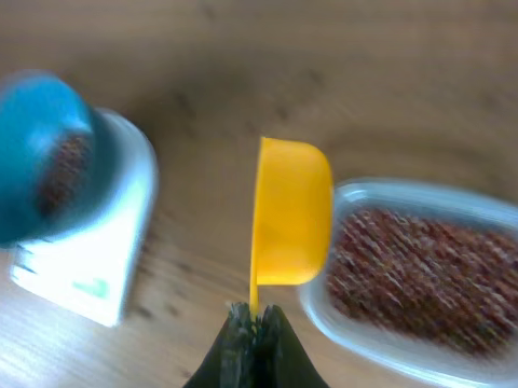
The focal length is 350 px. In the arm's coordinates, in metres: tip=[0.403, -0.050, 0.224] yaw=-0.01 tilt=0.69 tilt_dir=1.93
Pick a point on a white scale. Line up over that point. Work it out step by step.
White scale: pixel (72, 268)
Where the gripper would land: (333, 287)
Error right in the picture ≈ -0.288 m
Error up in the picture ≈ 0.011 m
Picture right, in the arm's axes = (cos(yaw), sin(yaw)) = (cos(-0.01), sin(-0.01)) = (1.000, -0.010)
Picture up, in the arm's axes = (-sin(yaw), cos(yaw)) = (0.010, 1.000)
Move = error right * picture right + error up * picture up = -0.288 * (1.000, -0.010) + 0.011 * (0.010, 1.000) = (-0.288, 0.014) m
Target = tip + move = (0.403, -0.050) + (-0.288, 0.014) = (0.115, -0.036) m
Length of the move = sqrt((-0.288)^2 + 0.014^2) = 0.288 m
Lined up to begin with (within 0.02 m)? 0.288 >= 0.02, so no
